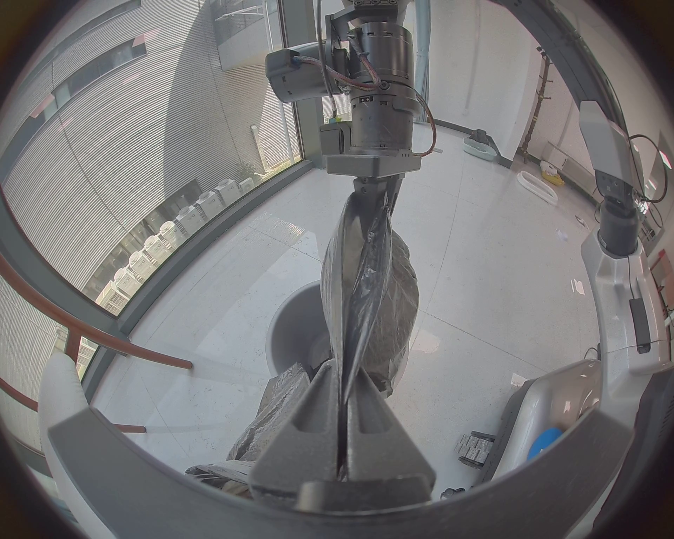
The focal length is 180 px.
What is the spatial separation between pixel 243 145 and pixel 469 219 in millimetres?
1201

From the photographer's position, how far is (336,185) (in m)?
1.066

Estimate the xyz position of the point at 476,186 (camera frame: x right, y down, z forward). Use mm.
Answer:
(982, -592, 1021)

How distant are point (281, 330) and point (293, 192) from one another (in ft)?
3.170

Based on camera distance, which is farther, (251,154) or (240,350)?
(251,154)

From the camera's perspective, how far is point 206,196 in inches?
27.79

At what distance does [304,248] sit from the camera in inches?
29.64

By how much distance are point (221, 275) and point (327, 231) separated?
50.1 cm

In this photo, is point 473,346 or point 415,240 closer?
point 473,346

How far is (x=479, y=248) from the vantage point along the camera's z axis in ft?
2.250

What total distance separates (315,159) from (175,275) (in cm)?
102.2

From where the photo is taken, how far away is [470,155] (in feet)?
4.715

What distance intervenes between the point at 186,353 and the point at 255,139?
1.006m

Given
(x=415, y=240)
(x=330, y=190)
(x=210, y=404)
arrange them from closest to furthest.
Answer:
1. (x=210, y=404)
2. (x=415, y=240)
3. (x=330, y=190)

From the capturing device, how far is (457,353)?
456 mm

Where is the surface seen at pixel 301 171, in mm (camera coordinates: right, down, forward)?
(-222, -637, 1077)

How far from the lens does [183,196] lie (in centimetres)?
60.9

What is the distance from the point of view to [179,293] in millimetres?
651

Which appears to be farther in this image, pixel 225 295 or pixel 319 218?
pixel 319 218

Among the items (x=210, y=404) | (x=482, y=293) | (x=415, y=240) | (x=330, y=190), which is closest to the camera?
(x=210, y=404)

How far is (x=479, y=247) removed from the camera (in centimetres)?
69.2

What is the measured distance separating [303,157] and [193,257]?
0.895 metres

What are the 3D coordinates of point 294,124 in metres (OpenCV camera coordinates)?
(-0.252, -0.878, 0.903)
